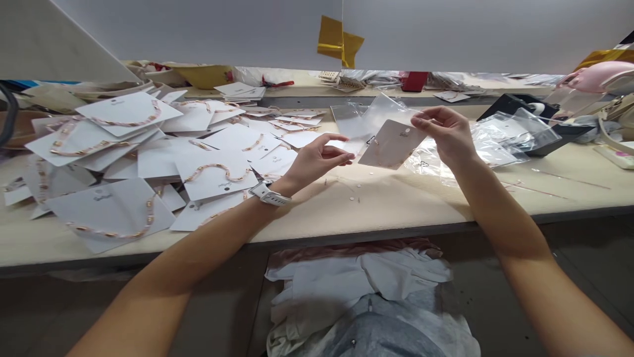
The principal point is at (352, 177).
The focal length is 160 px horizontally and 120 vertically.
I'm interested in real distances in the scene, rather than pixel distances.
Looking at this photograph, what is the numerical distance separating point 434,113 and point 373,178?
16.7 cm

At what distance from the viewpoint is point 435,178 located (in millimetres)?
311

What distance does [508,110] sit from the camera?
385 mm

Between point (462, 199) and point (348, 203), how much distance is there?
0.657ft

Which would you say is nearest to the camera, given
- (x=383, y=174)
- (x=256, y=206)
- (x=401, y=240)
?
(x=256, y=206)

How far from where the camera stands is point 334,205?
261mm

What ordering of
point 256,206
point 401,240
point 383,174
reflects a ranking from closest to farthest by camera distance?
point 256,206 < point 383,174 < point 401,240

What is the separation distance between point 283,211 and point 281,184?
0.08 metres

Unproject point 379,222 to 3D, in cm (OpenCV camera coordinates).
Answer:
(4.1, 9.2, 24.2)

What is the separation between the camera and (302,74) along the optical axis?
706 millimetres

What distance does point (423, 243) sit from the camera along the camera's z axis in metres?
0.39

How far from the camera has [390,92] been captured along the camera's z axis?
628 mm

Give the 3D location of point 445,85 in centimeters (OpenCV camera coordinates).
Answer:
(37.3, -48.9, 63.0)

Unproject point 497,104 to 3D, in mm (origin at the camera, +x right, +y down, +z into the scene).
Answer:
(380, -254, 411)

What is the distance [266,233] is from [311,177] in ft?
0.42

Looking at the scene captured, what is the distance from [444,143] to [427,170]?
4.71 inches

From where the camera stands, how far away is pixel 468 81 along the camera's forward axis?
72.6cm

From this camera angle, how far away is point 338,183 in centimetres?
29.2

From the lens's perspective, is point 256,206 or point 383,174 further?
point 383,174

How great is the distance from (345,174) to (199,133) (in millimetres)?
292

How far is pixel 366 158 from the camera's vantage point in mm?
266

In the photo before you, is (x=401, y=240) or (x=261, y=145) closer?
(x=261, y=145)
